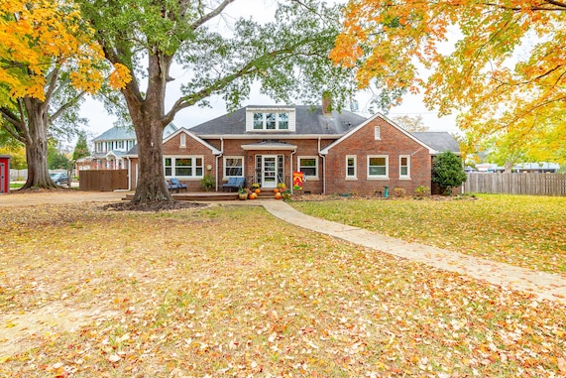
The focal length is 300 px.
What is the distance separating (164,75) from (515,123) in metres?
12.6

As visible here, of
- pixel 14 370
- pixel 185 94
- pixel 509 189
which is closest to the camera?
pixel 14 370

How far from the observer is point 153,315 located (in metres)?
3.40

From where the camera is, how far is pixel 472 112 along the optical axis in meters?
8.66

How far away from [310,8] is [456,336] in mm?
11901

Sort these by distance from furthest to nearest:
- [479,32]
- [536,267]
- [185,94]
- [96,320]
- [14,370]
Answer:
1. [185,94]
2. [479,32]
3. [536,267]
4. [96,320]
5. [14,370]

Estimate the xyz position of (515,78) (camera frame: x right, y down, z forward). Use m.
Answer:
(6.44, -3.05, 8.25)

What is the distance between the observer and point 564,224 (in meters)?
8.94

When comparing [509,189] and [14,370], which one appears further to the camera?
[509,189]

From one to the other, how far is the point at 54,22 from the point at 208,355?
838 centimetres

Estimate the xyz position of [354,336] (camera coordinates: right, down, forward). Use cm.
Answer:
(71, 146, 300)

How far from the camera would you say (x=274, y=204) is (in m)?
14.5

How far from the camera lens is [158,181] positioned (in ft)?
43.8

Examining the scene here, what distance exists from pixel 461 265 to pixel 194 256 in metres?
4.79

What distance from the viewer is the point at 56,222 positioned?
939cm

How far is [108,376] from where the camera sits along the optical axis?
95.8 inches

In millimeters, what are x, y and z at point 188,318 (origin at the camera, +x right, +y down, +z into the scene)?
(-1038, 1428, 3326)

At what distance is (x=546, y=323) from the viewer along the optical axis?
3.22m

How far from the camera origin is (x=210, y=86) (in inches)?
476

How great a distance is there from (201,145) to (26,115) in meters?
17.6

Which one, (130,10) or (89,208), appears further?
(89,208)

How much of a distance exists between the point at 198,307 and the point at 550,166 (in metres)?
61.9
